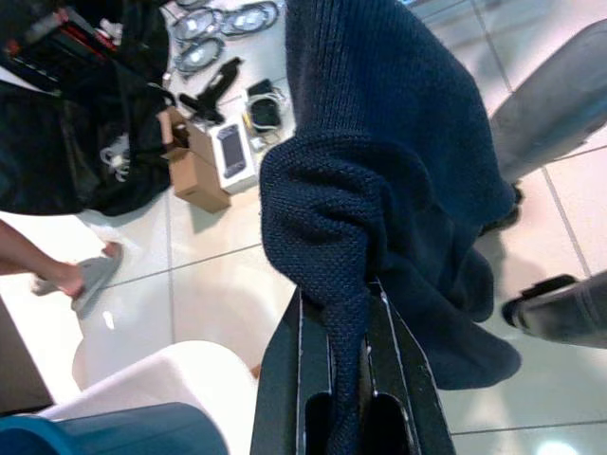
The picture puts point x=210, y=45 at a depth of 138.1 centimetres.
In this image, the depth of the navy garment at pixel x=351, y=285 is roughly 7.8 centimetres.
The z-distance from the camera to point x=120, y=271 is 119.5 centimetres.
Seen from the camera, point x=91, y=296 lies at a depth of 115.0 centimetres.
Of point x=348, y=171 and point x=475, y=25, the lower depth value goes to point x=348, y=171.
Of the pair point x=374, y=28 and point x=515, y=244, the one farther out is point x=515, y=244.
